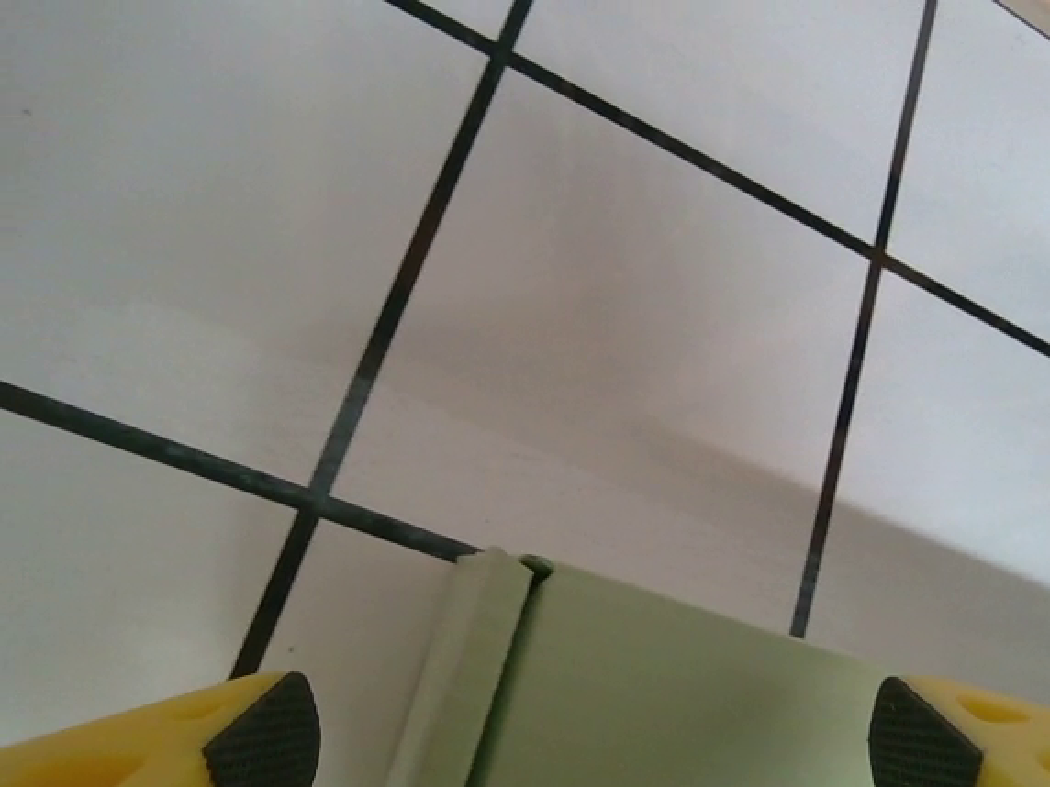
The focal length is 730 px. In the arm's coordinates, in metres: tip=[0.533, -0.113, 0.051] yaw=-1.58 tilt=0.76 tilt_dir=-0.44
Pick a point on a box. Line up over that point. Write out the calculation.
Box: at (680, 734)
Going straight down, the gripper lands at: (594, 708)
Gap right in the picture ≈ 0.012 m
Gap up in the picture ≈ -0.004 m
Picture right, in the arm's axes = (cos(yaw), sin(yaw)) = (cos(-1.58), sin(-1.58)) = (-0.009, -1.000)
Picture up, in the arm's axes = (-sin(yaw), cos(yaw)) = (1.000, -0.009)
Move = gap right × picture right + gap up × picture up = 0.012 × (-0.009, -1.000) + (-0.004) × (1.000, -0.009) = (-0.004, -0.012) m
New position = tip + move = (0.533, -0.113) + (-0.004, -0.012) = (0.529, -0.125) m
Distance to move = √((-0.004)² + (-0.012)²) = 0.013 m
Lined up to begin with (within 0.02 m)? 0.013 < 0.02, so yes
